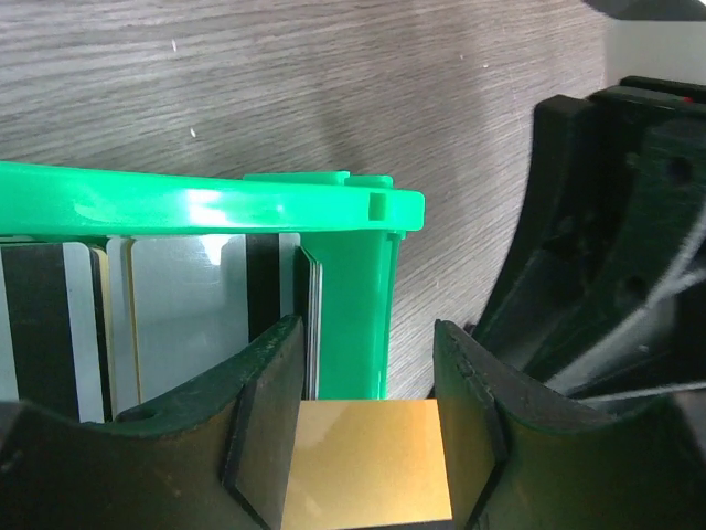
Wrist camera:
What's the camera depth reading for the point at (x=225, y=162)? -> 17.2 cm.
What's the length of the vector from the point at (x=585, y=118) to the point at (x=138, y=454)? -> 14.8 cm.
Is the point at (x=138, y=454) more in the foreground than the point at (x=221, y=53)? -> Yes.
Using depth, how far is the point at (x=225, y=162) from the point at (x=221, y=53)? -> 3.7 cm.
At what distance from the camera does the point at (x=585, y=118) appear? -> 14.3 cm.
what depth is the point at (x=562, y=310) at -> 16.8 cm.
Find the depth of the point at (x=340, y=454). -> 13.5 cm.
What distance separates the point at (x=613, y=183) from the camera? -> 15.0 cm.
